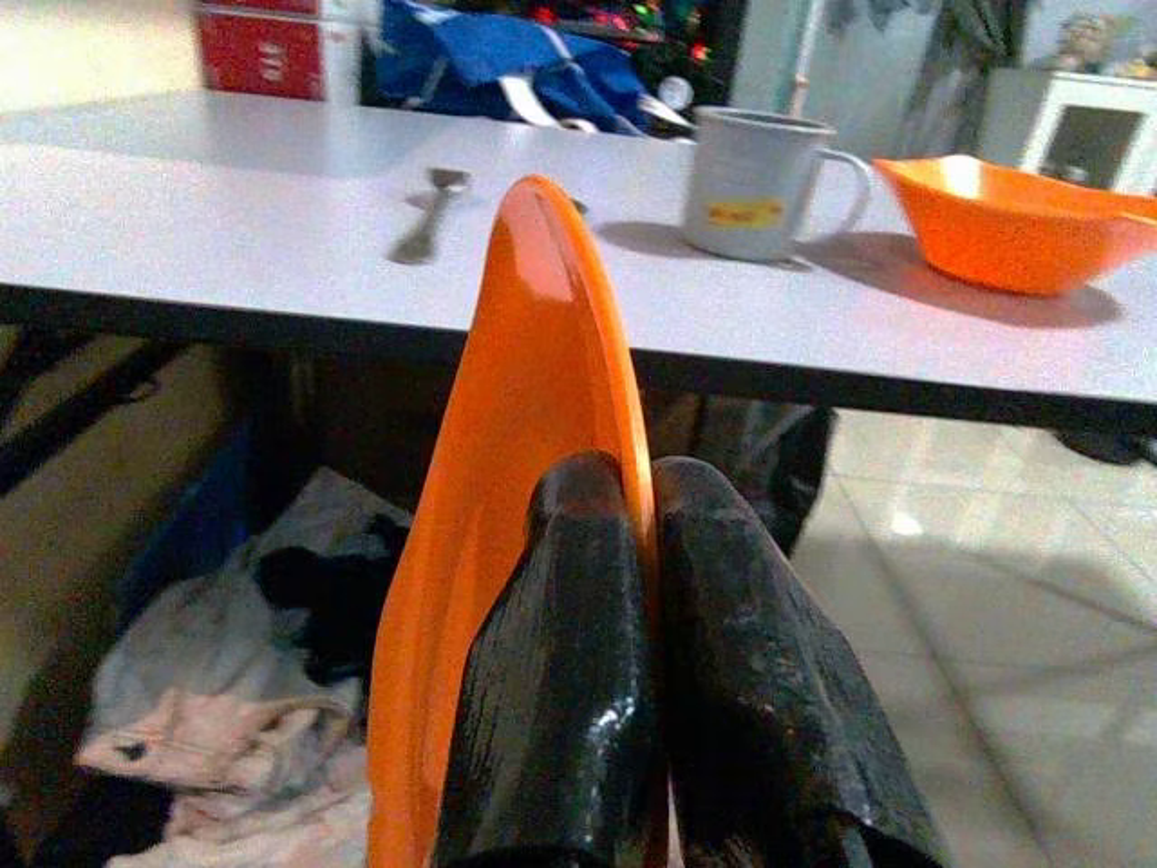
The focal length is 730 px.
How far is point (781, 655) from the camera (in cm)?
5.9
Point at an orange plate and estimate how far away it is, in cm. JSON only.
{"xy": [1087, 225], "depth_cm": 39.7}
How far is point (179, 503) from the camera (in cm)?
85.6
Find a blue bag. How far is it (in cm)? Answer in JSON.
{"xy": [443, 58], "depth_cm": 96.3}
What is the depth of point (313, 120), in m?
0.77
